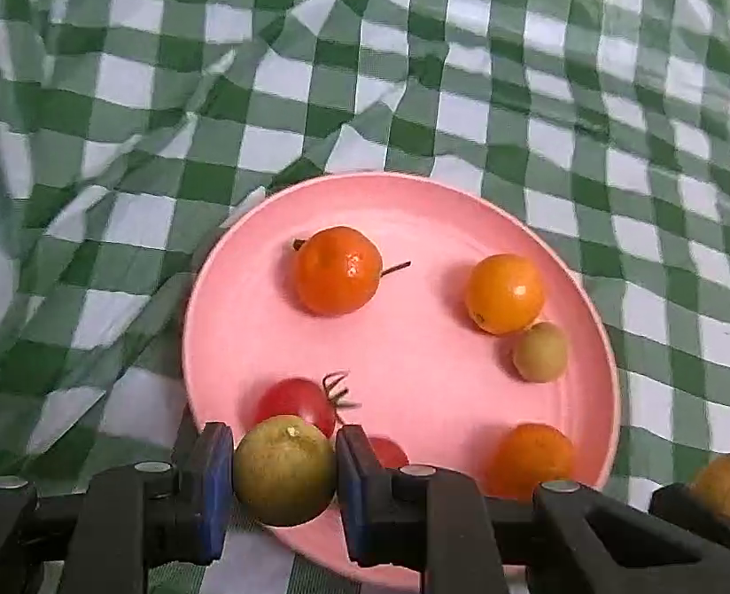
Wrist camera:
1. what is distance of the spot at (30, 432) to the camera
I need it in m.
approximately 0.234 meters
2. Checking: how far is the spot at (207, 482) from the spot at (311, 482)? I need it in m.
approximately 0.027 meters
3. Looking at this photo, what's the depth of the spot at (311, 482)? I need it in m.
approximately 0.125 meters
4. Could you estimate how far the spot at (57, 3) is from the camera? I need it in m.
approximately 0.339 meters
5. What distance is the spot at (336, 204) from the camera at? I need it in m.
approximately 0.323 meters
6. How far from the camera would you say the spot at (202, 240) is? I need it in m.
approximately 0.315 meters
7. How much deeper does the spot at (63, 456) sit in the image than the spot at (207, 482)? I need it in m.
approximately 0.135 meters
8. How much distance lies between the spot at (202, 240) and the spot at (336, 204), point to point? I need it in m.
approximately 0.068 meters
